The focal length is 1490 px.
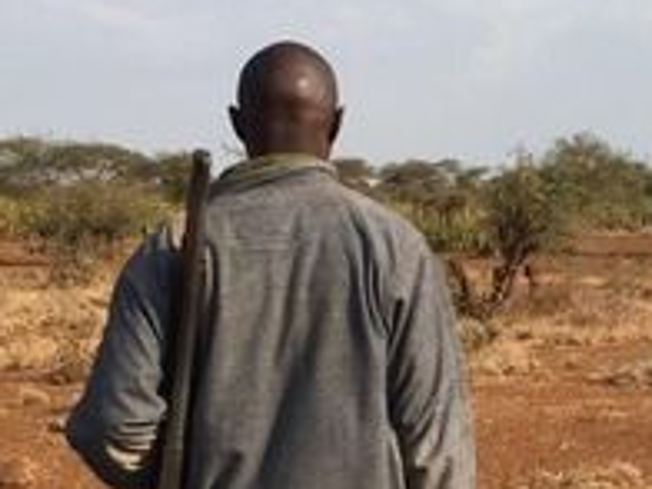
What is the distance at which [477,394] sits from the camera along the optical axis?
12711 mm

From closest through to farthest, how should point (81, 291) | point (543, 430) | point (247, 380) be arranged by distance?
1. point (247, 380)
2. point (543, 430)
3. point (81, 291)

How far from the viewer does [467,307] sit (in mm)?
17962

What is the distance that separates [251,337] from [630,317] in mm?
15543

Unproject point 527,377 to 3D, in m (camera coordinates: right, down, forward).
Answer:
(1.86, 1.23, 13.76)

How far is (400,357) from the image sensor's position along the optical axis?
2857mm

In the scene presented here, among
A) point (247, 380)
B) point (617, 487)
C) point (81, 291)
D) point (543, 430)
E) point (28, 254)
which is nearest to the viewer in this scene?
point (247, 380)

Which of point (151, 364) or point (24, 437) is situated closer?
point (151, 364)

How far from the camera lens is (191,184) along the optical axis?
280 cm

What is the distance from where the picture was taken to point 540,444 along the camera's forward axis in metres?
10.2

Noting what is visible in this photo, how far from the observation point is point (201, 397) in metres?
2.86

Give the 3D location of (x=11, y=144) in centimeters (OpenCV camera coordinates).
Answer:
(-1120, -356, 5696)

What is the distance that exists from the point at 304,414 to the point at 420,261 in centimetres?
36

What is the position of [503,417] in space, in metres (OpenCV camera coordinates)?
(1.35, 1.33, 11.37)

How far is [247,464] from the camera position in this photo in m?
2.84

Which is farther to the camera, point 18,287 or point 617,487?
point 18,287

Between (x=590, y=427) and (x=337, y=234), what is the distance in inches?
327

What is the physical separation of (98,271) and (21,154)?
102 ft

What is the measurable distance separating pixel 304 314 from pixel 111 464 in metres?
0.46

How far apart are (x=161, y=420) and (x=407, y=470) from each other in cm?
47

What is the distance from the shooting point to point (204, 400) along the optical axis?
2.86m

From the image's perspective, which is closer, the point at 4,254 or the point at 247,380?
the point at 247,380

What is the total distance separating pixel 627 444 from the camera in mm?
10099
